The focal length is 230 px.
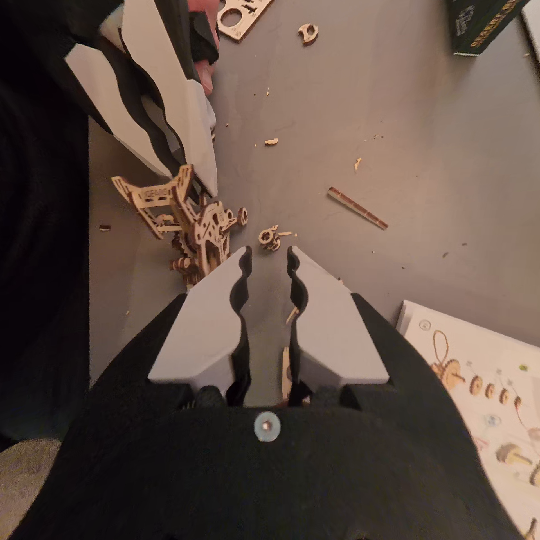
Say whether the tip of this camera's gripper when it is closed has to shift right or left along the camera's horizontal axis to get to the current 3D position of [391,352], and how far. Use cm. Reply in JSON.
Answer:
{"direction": "right", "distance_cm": 3.7}

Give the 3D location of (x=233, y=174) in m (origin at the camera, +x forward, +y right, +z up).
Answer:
(0.199, -0.032, 0.084)

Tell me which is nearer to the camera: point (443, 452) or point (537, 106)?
point (443, 452)

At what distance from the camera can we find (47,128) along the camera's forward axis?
206 mm

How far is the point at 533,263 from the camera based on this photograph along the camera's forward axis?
0.15 m

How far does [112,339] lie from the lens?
195 millimetres

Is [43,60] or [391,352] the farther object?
[43,60]

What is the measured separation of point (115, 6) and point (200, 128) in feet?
0.24

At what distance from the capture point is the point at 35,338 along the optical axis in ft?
0.67

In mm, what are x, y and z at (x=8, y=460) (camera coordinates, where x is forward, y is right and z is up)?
(927, -1072, -778)

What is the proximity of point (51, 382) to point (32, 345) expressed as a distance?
0.04 meters

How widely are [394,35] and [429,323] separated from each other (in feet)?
0.78

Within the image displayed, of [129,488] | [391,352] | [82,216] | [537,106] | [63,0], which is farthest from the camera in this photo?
[82,216]

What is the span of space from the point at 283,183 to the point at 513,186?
166 millimetres

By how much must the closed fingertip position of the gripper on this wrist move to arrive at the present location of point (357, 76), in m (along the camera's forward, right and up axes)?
(0.040, 0.074, 0.150)

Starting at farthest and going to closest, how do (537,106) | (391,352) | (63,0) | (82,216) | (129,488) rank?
(82,216), (537,106), (63,0), (391,352), (129,488)

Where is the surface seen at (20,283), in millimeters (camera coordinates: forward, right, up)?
(176, -194, -11)

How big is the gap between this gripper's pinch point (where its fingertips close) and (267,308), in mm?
53

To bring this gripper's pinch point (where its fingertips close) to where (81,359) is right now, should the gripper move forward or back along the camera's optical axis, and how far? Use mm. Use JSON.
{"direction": "forward", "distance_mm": 53}

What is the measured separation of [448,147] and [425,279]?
0.341ft

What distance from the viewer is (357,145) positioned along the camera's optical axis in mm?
185

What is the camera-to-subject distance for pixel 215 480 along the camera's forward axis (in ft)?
0.14

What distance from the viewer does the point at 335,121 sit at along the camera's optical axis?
191mm

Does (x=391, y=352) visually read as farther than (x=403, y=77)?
No

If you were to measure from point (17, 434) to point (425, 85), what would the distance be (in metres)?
0.49

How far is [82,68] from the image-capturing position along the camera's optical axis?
12.9 cm

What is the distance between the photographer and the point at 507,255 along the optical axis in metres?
0.16
